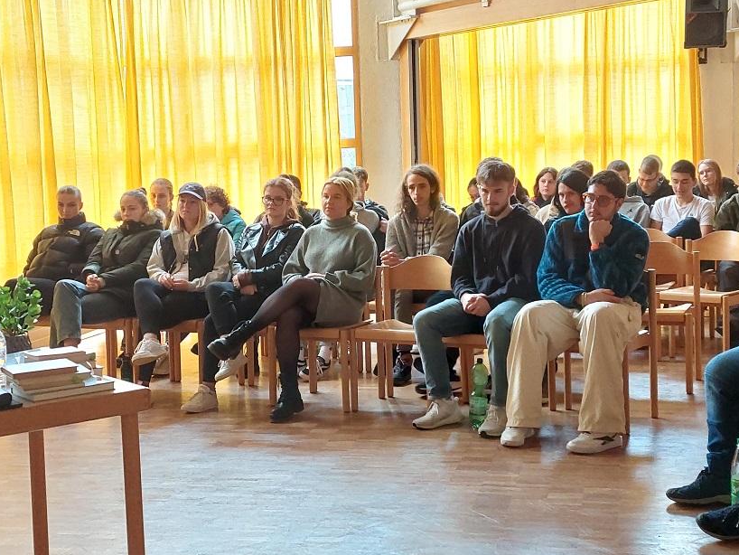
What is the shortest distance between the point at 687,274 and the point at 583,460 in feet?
5.43

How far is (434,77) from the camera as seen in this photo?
1124 centimetres

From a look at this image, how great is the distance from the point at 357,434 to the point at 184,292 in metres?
1.68

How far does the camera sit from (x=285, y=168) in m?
10.8

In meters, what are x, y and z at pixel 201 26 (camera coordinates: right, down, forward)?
(-1.53, -2.29, 10.59)

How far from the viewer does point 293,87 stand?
423 inches

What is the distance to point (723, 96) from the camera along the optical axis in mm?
12739

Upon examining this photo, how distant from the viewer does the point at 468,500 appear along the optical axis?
480cm

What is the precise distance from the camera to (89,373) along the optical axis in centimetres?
363

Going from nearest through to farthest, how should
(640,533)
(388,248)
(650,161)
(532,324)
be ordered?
1. (640,533)
2. (532,324)
3. (388,248)
4. (650,161)

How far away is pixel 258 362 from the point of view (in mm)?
7961

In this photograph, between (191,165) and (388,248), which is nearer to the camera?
(388,248)

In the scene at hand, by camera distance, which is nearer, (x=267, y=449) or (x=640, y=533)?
(x=640, y=533)

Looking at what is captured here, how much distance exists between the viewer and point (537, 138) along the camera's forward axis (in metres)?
12.1

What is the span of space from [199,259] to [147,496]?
2445mm

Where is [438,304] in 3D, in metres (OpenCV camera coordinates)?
(0.38, 0.15, 6.35)

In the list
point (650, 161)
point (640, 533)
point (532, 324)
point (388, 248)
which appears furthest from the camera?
point (650, 161)

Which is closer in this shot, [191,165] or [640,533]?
[640,533]

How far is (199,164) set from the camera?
10666 mm

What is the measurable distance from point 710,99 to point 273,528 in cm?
957

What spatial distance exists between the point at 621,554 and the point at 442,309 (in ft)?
7.65

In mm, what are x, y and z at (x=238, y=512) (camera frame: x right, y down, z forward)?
(-532, 960, 4757)

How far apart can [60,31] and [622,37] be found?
5914 millimetres
